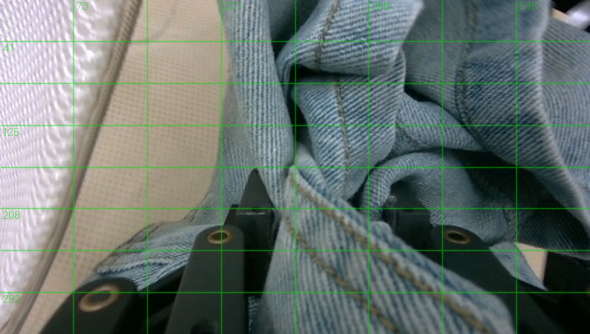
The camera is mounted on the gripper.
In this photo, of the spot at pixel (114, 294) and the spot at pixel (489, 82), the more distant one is the spot at pixel (489, 82).
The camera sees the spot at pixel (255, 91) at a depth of 3.3 inches.
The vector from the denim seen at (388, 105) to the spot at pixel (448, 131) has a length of 0.9 inches.
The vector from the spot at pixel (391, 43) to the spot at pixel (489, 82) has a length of 1.3 inches.
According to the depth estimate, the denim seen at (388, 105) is 3.2 inches from the camera.
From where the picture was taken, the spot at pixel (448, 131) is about 3.5 inches away.
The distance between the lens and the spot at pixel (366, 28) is 2.9 inches.
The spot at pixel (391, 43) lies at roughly 2.9 inches from the camera.
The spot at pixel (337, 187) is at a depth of 3.2 inches.
